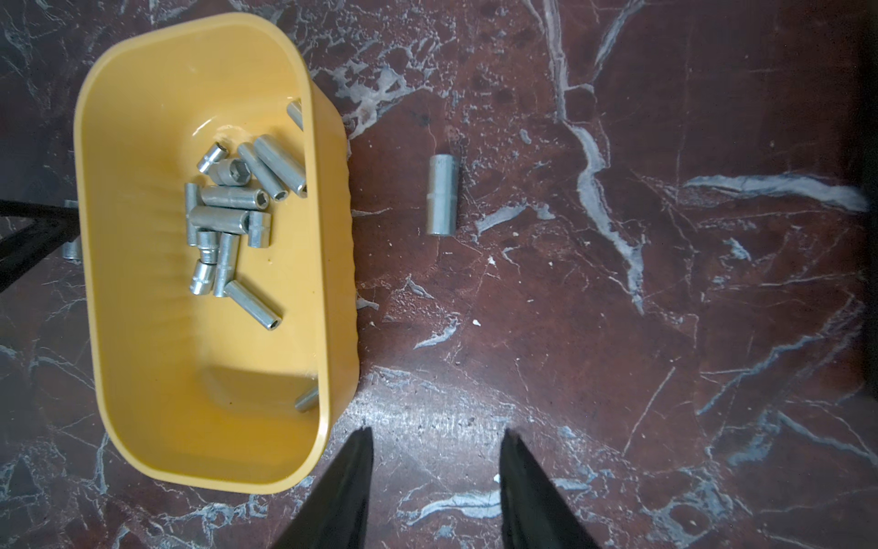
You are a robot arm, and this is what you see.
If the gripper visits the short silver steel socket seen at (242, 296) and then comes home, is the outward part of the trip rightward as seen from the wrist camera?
No.
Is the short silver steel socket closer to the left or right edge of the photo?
Left.
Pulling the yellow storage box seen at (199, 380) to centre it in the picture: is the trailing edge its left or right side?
Left.
